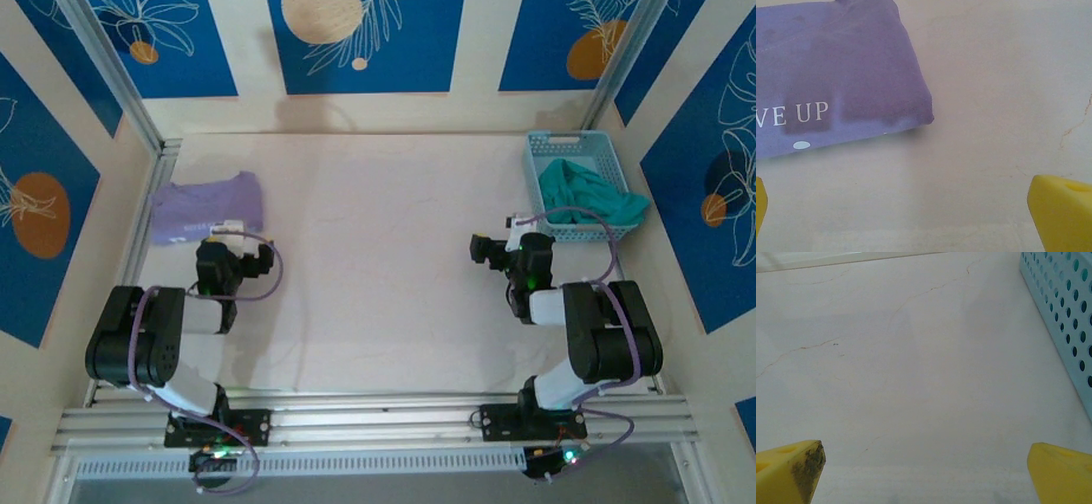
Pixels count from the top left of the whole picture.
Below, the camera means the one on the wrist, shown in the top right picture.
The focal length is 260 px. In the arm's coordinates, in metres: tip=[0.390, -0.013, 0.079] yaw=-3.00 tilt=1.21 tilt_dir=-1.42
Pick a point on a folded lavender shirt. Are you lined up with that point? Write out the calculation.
Folded lavender shirt: at (778, 85)
Spot straight below the gripper: (901, 240)
Gap right in the picture ≈ -0.076 m
Gap up in the picture ≈ 0.079 m
Picture right, in the arm's axes = (cos(yaw), sin(yaw)) = (cos(-3.00), sin(-3.00)) = (-0.990, -0.141)
Picture up, in the arm's axes = (-sin(yaw), cos(yaw)) = (0.141, -0.990)
Move = gap right × picture right + gap up × picture up = -0.076 × (-0.990, -0.141) + 0.079 × (0.141, -0.990) = (0.086, -0.067) m
Goal = tip + move = (0.390, -0.013) + (0.086, -0.067) = (0.476, -0.080) m
Distance to move = √(0.086² + (-0.067)²) = 0.109 m
Lined up (within 0.02 m)? 0.109 ≥ 0.02, so no
